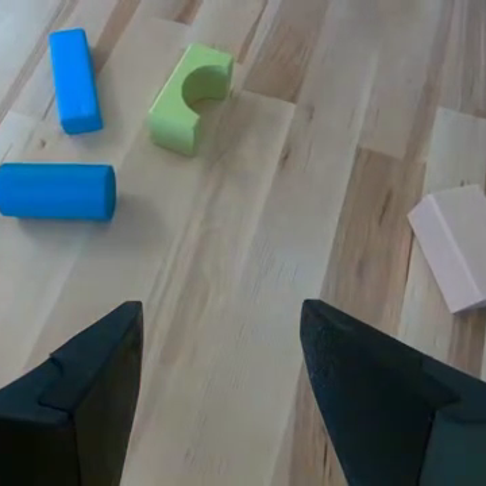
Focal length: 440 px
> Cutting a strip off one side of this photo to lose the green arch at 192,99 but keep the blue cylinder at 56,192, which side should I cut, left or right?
Right
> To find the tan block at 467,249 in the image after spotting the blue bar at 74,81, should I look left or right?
Right
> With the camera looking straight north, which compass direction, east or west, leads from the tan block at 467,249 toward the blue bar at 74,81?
West
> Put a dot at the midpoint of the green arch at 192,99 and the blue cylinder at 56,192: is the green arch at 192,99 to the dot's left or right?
Right
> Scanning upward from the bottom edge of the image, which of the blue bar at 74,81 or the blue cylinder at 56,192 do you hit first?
The blue cylinder
